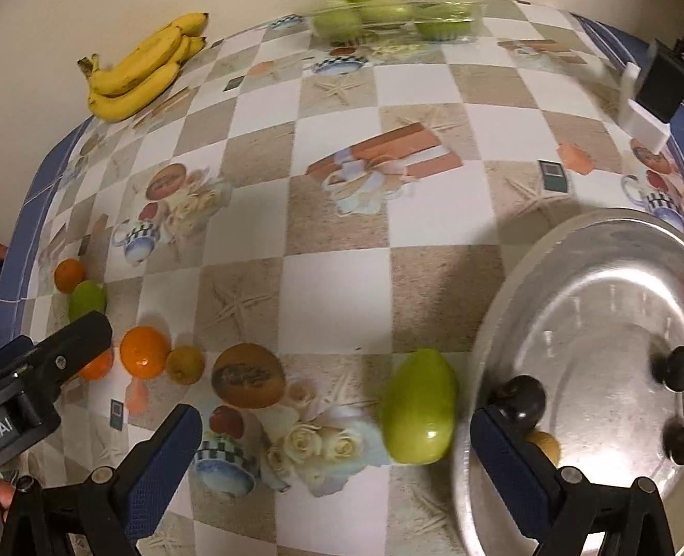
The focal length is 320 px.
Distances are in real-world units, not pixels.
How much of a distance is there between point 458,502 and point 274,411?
11.3 cm

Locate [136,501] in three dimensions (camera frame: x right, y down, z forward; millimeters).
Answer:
(-51, 53, 51)

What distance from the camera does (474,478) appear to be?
0.113m

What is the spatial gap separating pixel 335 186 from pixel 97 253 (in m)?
0.258

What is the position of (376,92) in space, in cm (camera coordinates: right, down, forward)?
(2.9, -15.5, 23.1)

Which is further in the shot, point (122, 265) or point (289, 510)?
point (122, 265)

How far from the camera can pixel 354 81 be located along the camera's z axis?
0.241 metres

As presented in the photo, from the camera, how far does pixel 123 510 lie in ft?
0.151

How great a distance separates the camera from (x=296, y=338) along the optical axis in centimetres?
18.2

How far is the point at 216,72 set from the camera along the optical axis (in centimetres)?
31.3

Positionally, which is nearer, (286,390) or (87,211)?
(286,390)

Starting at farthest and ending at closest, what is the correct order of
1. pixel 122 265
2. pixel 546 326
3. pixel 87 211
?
pixel 87 211, pixel 122 265, pixel 546 326

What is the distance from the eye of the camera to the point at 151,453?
0.219 ft

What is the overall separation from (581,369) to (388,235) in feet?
0.459

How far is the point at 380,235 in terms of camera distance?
190 mm

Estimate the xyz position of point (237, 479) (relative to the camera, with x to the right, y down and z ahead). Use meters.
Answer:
(-0.065, 0.123, 0.160)

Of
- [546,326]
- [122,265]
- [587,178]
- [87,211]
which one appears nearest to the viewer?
[546,326]

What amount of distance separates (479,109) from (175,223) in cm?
25.9

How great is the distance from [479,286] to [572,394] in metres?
0.084

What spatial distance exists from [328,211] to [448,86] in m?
0.152

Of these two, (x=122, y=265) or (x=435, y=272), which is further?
(x=122, y=265)

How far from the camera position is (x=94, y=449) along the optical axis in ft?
0.630

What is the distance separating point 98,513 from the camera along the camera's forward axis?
40 mm
